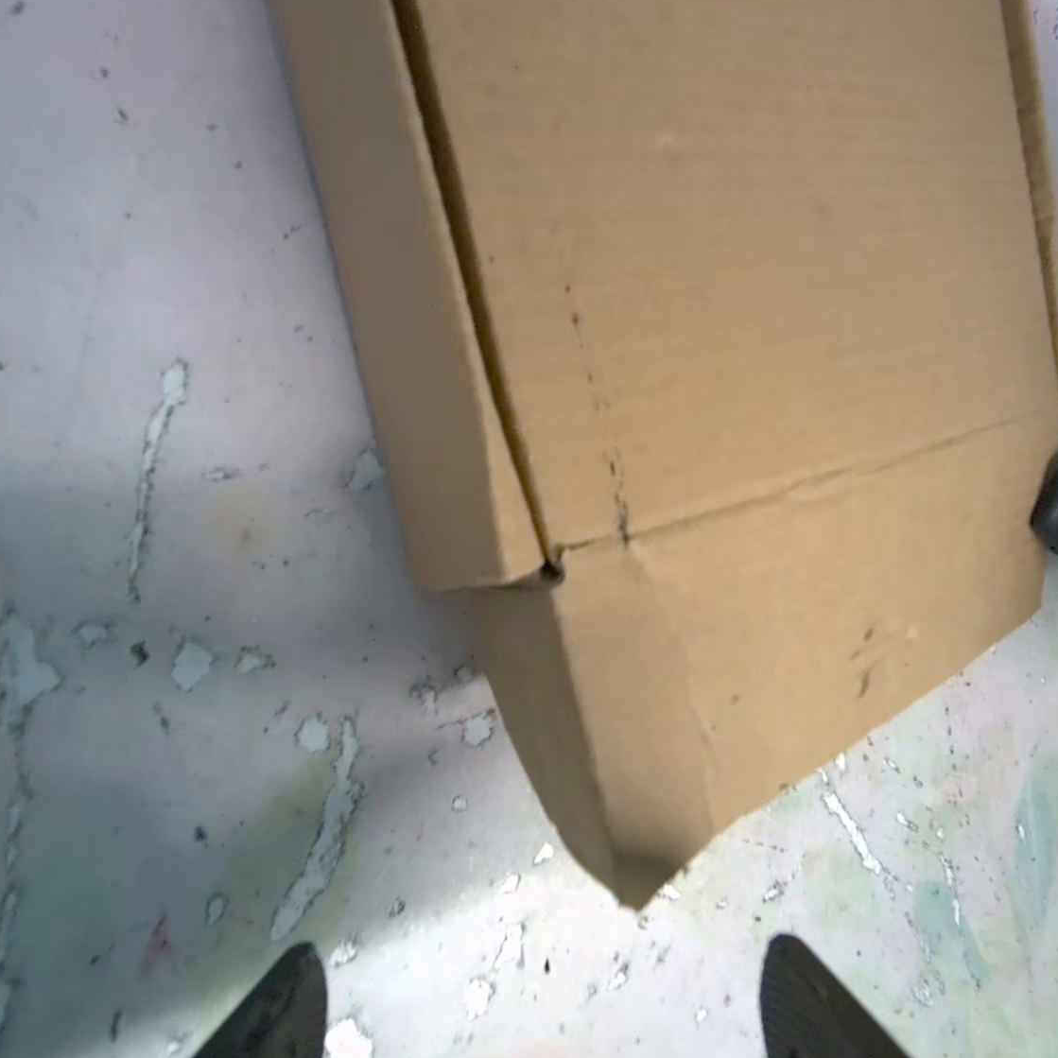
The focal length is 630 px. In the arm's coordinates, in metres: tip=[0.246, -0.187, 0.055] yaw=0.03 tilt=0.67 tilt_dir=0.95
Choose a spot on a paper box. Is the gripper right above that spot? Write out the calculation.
Paper box: at (728, 273)
Spot straight below the gripper: (436, 865)
Gap right in the picture: about 0.030 m
Gap up in the picture: about 0.100 m
Picture right, in the arm's axes = (cos(yaw), sin(yaw)) = (cos(0.03), sin(0.03)) = (1.000, 0.030)
Picture up, in the arm's axes = (-sin(yaw), cos(yaw)) = (-0.030, 1.000)
Move = gap right * picture right + gap up * picture up = 0.030 * (1.000, 0.030) + 0.100 * (-0.030, 1.000) = (0.027, 0.101) m
New position = tip + move = (0.246, -0.187) + (0.027, 0.101) = (0.273, -0.086) m
Length of the move = sqrt(0.027^2 + 0.101^2) = 0.105 m
Lined up (within 0.02 m)? 0.105 >= 0.02, so no
